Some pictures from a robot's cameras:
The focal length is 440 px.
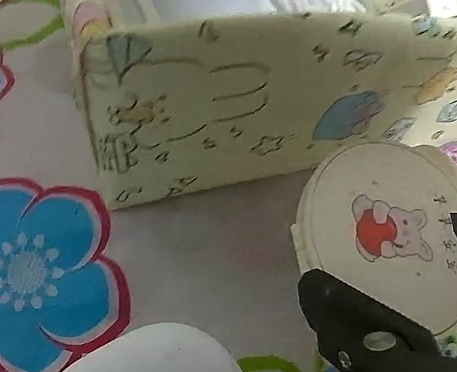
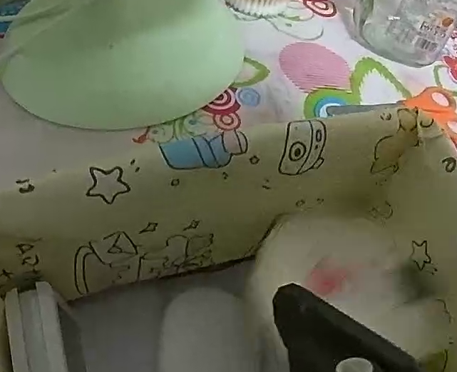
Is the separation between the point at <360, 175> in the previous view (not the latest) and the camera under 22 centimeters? Yes
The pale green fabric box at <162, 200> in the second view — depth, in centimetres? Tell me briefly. 14.2 centimeters.
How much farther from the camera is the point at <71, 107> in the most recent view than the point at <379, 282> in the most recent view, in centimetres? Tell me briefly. Something like 8.4 centimeters.
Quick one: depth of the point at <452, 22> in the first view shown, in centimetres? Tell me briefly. Roughly 13.7 centimeters from the viewpoint.
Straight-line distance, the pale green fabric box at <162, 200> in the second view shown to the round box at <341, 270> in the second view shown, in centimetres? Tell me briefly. My estimate is 7.9 centimeters.
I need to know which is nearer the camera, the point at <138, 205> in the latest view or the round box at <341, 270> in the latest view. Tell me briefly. The point at <138, 205> in the latest view.
